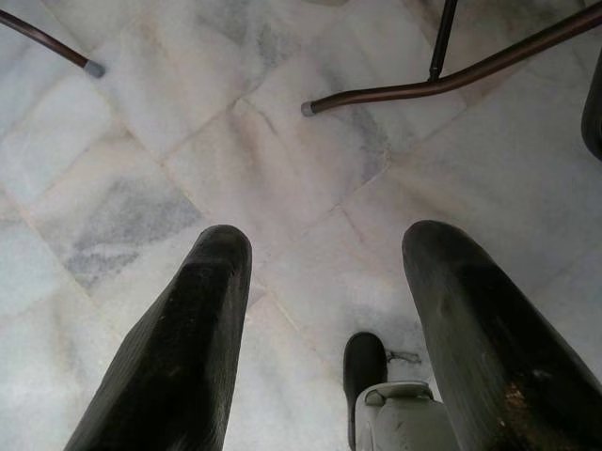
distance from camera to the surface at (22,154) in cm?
Roughly 71.1 centimetres.

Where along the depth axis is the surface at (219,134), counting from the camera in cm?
Maybe 69.4 centimetres.

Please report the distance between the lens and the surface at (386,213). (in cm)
65.7 centimetres from the camera.

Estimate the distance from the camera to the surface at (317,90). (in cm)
Looks like 69.6 centimetres.

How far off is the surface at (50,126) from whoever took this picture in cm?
Its depth is about 71.5 centimetres.

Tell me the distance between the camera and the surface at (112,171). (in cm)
About 69.5 centimetres.

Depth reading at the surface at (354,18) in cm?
71.4 centimetres or so.

